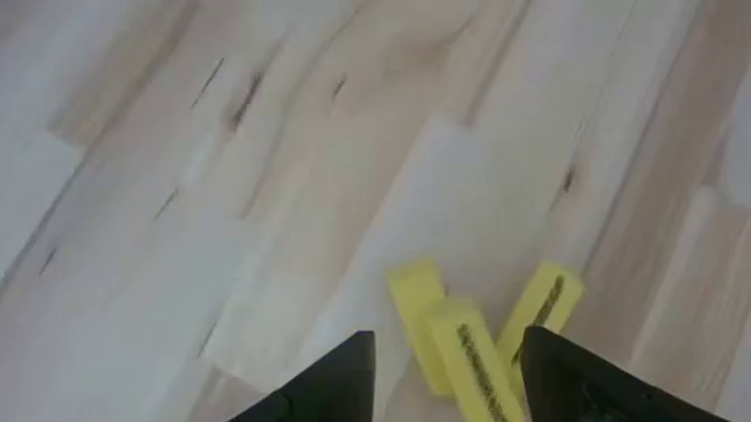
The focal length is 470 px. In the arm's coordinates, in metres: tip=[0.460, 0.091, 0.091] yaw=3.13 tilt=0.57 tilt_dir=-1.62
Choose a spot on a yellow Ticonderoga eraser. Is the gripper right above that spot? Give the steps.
Yellow Ticonderoga eraser: pixel (487, 402)
Where the gripper would land: (434, 356)
Offset right in the picture ≈ 0.020 m
Offset up in the picture ≈ -0.018 m
Picture right, in the arm's axes = (cos(yaw), sin(yaw)) = (cos(3.13), sin(3.13)) = (-1.000, 0.012)
Picture up, in the arm's axes = (-sin(yaw), cos(yaw)) = (-0.012, -1.000)
Move = offset right × picture right + offset up × picture up = 0.020 × (-1.000, 0.012) + (-0.018) × (-0.012, -1.000) = (-0.020, 0.018) m
New position = tip + move = (0.460, 0.091) + (-0.020, 0.018) = (0.440, 0.109) m
Distance to move = √((-0.020)² + 0.018²) = 0.027 m
Lined up (within 0.02 m)? 0.027 ≥ 0.02, so no
